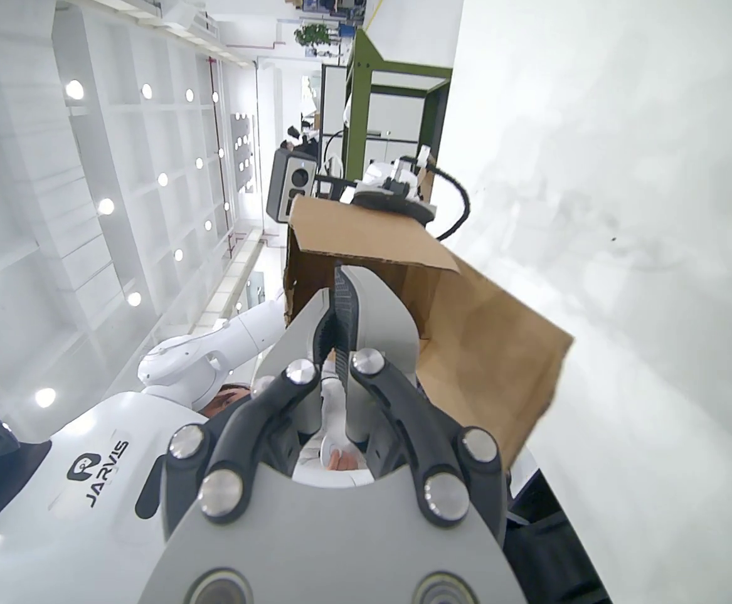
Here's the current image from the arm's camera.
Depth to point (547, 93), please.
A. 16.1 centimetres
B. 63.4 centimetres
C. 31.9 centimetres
C
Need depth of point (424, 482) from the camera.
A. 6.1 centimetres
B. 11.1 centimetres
A
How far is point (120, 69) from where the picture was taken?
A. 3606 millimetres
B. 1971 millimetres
A
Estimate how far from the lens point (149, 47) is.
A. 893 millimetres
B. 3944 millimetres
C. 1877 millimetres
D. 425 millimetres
B
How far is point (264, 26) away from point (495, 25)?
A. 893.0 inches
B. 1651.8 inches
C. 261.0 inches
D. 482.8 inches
C
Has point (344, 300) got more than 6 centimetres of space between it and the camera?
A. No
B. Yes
B
